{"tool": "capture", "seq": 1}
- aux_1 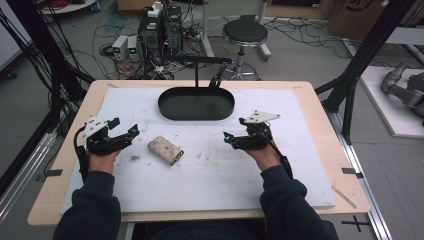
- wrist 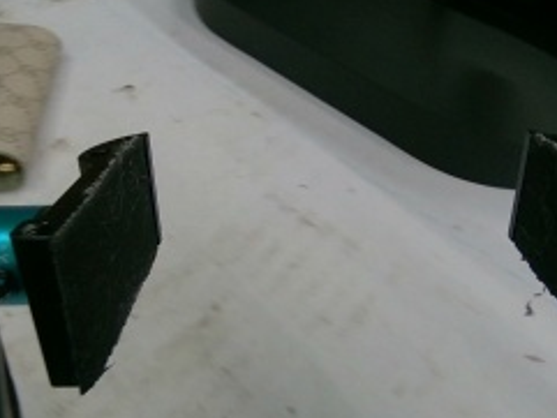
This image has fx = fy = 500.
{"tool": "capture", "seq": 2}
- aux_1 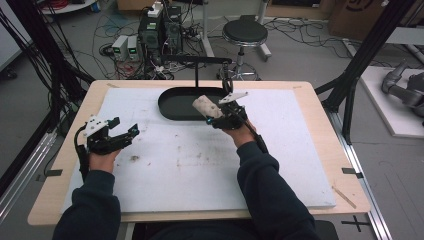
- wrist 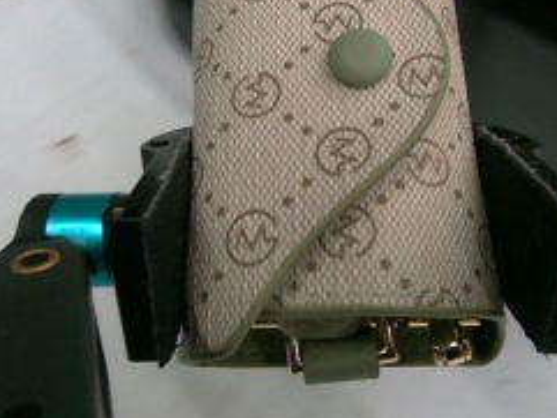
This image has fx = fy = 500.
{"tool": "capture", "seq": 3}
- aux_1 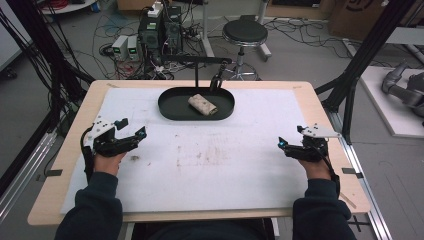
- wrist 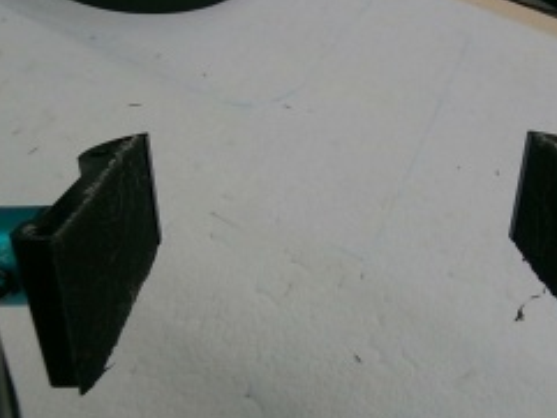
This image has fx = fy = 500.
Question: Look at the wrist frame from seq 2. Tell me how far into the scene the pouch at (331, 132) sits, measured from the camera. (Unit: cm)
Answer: ~8.9 cm.

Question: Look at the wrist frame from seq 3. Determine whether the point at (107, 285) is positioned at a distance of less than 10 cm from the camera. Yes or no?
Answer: Yes.

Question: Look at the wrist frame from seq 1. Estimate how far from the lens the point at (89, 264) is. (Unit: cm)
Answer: ~8.1 cm.

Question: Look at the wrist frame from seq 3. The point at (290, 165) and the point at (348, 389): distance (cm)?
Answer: ~10.4 cm.

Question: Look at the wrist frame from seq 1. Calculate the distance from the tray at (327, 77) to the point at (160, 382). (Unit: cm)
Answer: ~16.7 cm.

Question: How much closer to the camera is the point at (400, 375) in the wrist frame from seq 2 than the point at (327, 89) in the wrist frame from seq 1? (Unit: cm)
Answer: 10.3 cm.

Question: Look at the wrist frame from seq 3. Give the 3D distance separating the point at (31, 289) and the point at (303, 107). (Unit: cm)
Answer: ~20.5 cm.

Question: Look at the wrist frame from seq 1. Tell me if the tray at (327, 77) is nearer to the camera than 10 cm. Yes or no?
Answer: No.

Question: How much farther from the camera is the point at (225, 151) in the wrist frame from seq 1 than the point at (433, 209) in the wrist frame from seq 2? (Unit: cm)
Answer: 16.3 cm.

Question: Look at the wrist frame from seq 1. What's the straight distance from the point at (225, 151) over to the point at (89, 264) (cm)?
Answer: ~17.4 cm.

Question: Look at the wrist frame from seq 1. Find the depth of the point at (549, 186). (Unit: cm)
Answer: ~9.8 cm.

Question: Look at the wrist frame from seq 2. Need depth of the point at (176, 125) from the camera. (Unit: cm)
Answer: ~21.7 cm.

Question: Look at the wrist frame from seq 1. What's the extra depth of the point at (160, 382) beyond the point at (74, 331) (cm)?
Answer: ~10.3 cm.

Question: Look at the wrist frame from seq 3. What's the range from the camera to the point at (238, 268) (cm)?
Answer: ~19.5 cm.

